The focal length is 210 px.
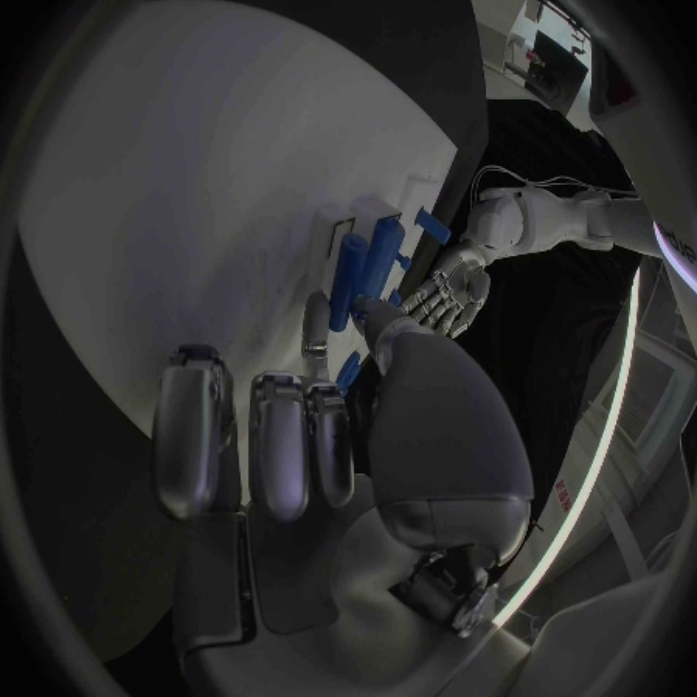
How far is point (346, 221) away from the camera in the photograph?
0.367ft

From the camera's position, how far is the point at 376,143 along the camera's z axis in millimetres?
109

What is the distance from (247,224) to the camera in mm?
74

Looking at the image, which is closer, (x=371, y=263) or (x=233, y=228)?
(x=233, y=228)

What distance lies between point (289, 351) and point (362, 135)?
0.13m

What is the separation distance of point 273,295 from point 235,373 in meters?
0.04

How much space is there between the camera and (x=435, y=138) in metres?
0.17

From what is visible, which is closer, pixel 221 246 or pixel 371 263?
pixel 221 246

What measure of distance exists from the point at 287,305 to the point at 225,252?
2.28 inches

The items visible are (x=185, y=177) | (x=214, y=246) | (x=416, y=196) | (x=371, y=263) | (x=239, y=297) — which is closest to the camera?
(x=185, y=177)

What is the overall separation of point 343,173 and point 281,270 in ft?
0.18

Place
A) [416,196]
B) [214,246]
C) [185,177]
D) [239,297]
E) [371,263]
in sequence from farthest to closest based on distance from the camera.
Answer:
[416,196]
[371,263]
[239,297]
[214,246]
[185,177]

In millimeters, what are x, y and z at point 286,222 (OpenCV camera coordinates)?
(-30, -48, 91)

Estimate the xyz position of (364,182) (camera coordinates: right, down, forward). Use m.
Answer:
(0.010, -0.088, 0.123)

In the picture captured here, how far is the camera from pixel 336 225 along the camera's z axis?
0.11 meters

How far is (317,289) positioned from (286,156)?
0.236ft

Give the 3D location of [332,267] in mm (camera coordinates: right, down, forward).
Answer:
(-10, -42, 131)

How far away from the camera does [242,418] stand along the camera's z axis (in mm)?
146

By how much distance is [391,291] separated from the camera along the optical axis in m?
0.33

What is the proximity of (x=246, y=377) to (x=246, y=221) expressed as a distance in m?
0.08

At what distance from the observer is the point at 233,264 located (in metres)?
0.08

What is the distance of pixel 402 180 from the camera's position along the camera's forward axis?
16.6 centimetres

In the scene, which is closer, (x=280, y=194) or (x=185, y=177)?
(x=185, y=177)
